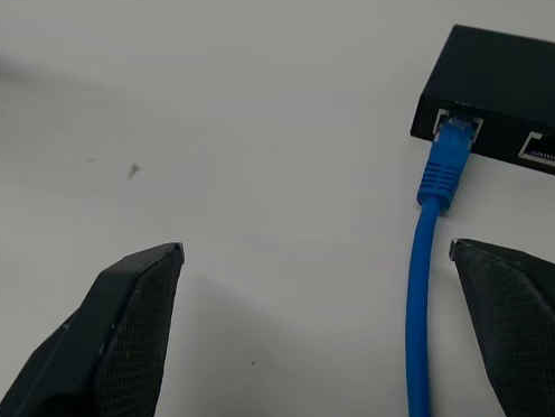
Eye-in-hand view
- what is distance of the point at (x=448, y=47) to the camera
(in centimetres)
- 15.9 centimetres
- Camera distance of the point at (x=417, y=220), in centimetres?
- 13.9 centimetres
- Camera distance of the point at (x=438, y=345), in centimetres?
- 11.5 centimetres
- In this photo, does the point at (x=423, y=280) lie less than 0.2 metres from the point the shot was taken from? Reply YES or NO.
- YES
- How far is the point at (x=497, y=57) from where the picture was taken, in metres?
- 0.154 metres
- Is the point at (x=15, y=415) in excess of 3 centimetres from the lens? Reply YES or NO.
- YES
